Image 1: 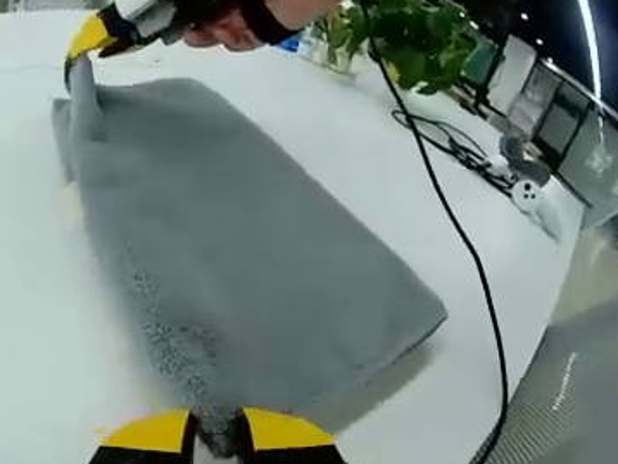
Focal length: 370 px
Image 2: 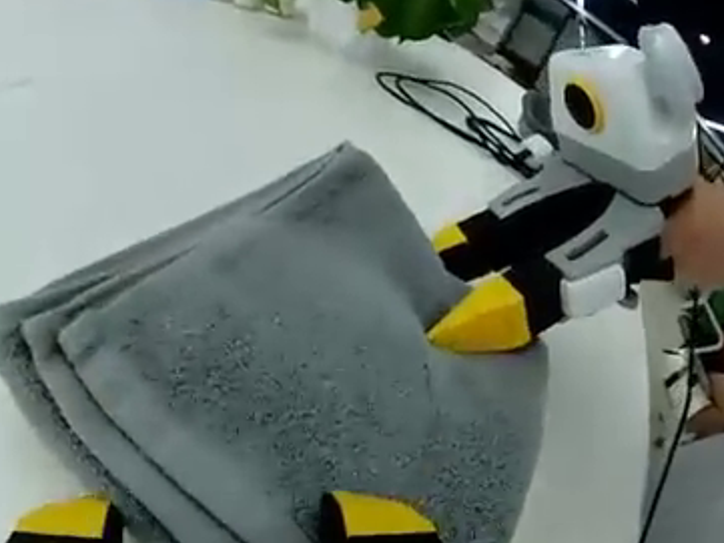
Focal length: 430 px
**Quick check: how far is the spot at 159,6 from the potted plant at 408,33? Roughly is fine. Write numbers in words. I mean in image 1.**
sixty-two centimetres

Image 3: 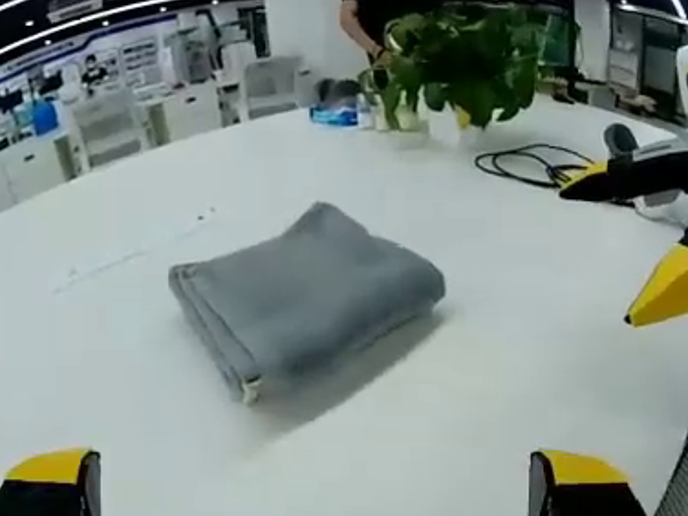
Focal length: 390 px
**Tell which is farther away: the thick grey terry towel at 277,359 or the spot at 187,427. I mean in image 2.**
the thick grey terry towel at 277,359

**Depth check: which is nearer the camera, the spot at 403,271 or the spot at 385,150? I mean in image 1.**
the spot at 403,271

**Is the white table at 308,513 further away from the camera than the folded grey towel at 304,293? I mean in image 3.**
no

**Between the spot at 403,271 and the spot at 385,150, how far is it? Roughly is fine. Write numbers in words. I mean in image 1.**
thirty-two centimetres

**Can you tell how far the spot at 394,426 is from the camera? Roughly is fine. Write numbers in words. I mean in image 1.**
seventeen centimetres

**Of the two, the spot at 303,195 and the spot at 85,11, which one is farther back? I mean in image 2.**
the spot at 85,11

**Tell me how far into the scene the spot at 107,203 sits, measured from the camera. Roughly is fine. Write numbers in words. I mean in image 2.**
nineteen centimetres

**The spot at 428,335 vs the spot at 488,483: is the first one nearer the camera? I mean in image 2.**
no

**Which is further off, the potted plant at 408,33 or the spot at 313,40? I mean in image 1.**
the spot at 313,40

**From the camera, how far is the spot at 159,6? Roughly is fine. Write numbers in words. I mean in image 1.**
twenty-four centimetres

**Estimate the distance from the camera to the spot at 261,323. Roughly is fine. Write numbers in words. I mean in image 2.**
fourteen centimetres

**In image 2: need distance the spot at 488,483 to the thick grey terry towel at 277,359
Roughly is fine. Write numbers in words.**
nine centimetres

